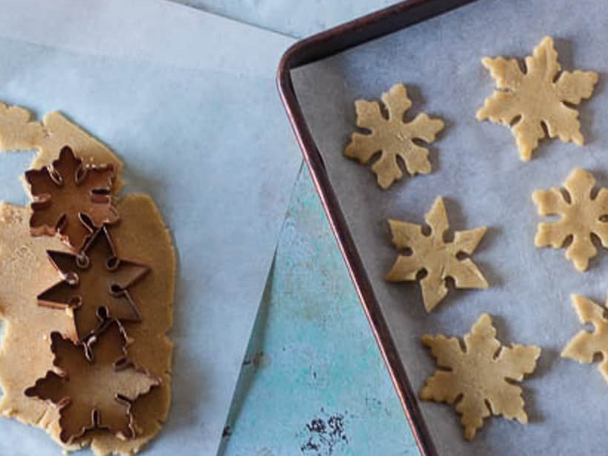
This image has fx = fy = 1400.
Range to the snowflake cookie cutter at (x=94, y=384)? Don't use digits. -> Ninety-five centimetres
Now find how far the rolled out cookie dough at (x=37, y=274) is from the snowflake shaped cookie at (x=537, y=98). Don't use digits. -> Thirty-six centimetres
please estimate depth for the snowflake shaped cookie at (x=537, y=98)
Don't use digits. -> Ninety-three centimetres
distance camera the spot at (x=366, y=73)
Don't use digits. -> Ninety-four centimetres
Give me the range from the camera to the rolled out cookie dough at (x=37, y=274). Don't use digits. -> Ninety-seven centimetres
